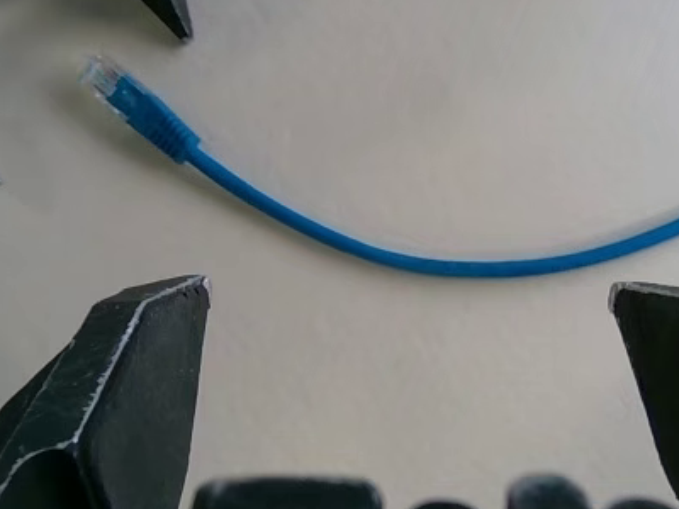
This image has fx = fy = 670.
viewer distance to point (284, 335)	19.3 cm
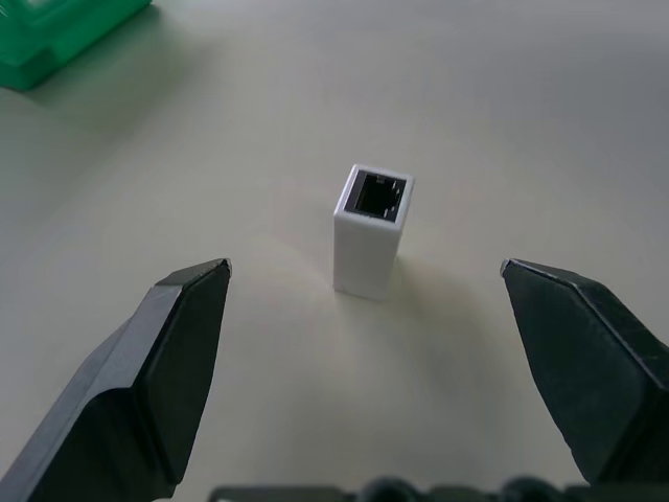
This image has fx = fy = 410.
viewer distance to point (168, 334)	6.7 cm
